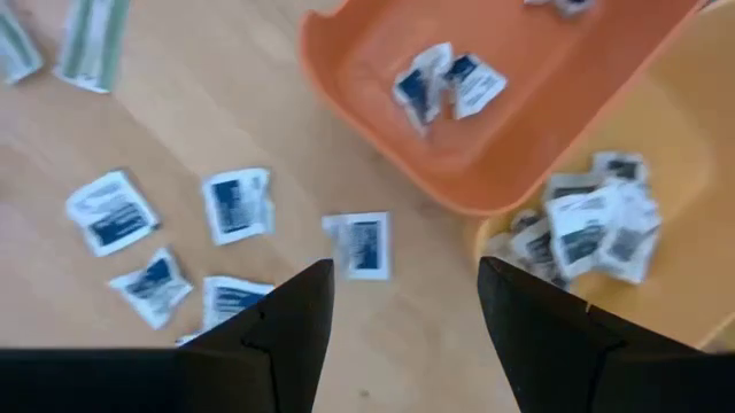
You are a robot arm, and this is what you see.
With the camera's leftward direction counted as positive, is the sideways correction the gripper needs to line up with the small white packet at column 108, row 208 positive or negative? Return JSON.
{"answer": "positive"}
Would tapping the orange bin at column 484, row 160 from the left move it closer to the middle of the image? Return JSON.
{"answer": "no"}
